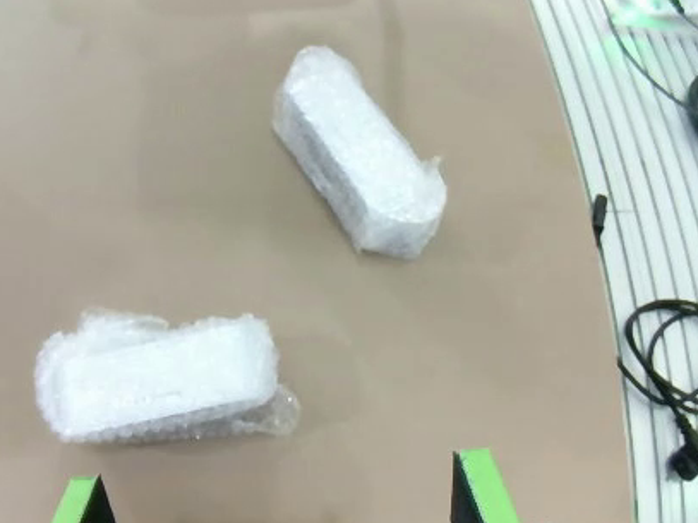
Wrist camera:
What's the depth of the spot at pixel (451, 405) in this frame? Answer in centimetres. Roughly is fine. 45 cm
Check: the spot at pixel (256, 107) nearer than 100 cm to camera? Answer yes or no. Yes
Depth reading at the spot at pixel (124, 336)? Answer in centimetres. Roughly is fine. 38 cm
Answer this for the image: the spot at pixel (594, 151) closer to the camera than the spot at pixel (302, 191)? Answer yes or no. No
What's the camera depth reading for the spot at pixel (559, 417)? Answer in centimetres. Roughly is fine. 45 cm
